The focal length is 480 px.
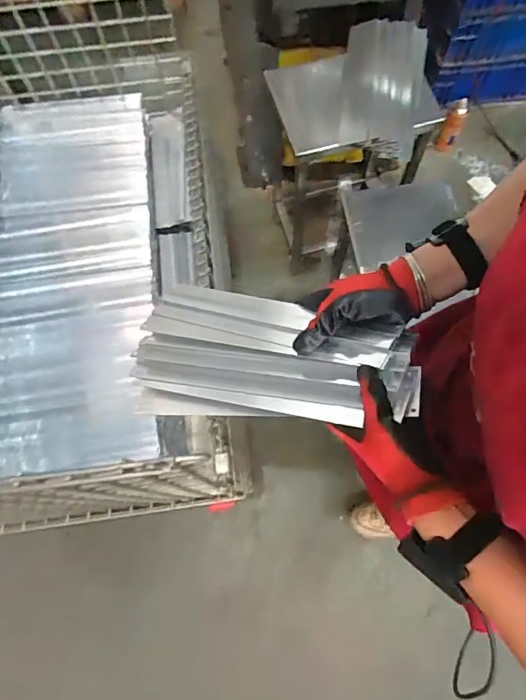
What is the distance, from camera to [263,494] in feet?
4.193

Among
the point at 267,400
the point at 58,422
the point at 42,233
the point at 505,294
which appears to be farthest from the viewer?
the point at 42,233

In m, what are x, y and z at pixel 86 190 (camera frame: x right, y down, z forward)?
(-0.410, -0.371, 1.163)

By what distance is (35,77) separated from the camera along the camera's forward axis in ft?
3.711

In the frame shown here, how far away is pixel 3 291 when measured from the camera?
104.7cm

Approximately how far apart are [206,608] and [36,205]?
1.058m

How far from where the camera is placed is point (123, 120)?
3.935ft

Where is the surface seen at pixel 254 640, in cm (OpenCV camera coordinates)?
(-2.1, 73.5, 120.9)

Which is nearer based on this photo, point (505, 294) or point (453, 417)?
point (505, 294)

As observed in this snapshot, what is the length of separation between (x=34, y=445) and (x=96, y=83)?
0.843m

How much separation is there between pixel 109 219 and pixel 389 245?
2.062ft

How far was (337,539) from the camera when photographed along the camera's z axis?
1.284 m

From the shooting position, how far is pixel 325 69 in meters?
1.085

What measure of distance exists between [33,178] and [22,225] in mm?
125

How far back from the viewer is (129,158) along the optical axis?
1173 mm

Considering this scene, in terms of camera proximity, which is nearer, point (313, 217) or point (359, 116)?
point (359, 116)

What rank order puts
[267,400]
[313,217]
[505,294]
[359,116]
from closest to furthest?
[505,294], [267,400], [359,116], [313,217]

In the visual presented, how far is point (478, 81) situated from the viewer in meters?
1.506

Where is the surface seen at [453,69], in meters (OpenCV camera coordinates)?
(0.572, -0.840, 1.448)

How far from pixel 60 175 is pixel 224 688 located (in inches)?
50.89

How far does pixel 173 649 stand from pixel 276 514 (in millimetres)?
408

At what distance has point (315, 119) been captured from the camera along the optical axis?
124.2 cm

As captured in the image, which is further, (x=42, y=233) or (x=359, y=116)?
(x=359, y=116)
